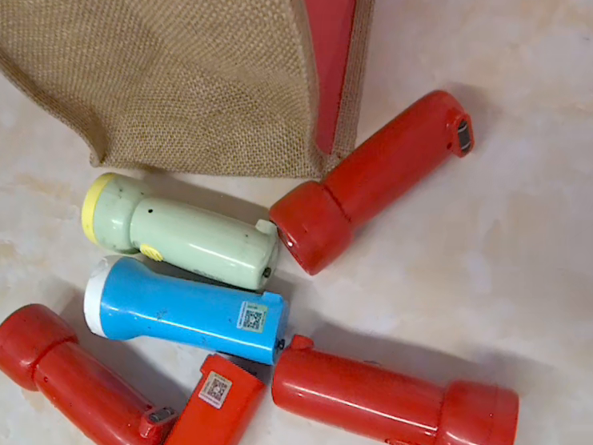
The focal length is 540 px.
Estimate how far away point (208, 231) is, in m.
0.320
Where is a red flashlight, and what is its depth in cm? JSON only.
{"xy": [317, 218], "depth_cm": 29.7}
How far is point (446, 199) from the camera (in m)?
0.323
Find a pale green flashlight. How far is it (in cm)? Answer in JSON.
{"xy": [130, 221], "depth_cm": 33.2}
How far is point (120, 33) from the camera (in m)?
0.265
